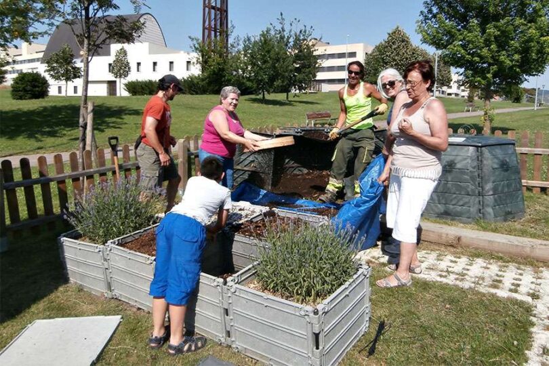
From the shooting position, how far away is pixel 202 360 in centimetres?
276

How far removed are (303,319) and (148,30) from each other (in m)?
63.9

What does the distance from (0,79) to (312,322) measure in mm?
24595

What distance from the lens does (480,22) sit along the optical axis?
53.4 feet

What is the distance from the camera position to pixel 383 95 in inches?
170

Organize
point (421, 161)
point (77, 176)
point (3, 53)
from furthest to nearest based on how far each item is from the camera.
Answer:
point (3, 53) → point (77, 176) → point (421, 161)

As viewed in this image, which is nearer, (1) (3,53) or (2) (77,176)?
(2) (77,176)

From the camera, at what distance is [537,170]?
694 centimetres

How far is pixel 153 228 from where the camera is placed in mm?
4031

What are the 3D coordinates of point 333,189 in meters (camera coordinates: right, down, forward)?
(0.75, 0.08, 5.41)

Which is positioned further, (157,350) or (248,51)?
(248,51)

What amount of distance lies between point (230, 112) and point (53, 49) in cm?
7194

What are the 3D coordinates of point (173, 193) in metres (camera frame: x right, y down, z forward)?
(-1.28, 0.13, 5.36)

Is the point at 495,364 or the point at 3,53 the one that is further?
the point at 3,53

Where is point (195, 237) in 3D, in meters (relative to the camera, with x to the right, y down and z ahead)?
(-0.53, 0.37, 2.84)

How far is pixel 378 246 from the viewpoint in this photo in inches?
188

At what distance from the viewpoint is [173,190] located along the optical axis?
5.34 meters

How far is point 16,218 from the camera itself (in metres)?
4.94

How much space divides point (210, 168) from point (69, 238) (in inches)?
70.8

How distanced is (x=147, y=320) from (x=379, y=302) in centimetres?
186

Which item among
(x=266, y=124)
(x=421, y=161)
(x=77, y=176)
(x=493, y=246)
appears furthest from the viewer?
(x=266, y=124)

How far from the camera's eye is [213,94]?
35.4m

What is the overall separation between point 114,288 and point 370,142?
3.31 metres
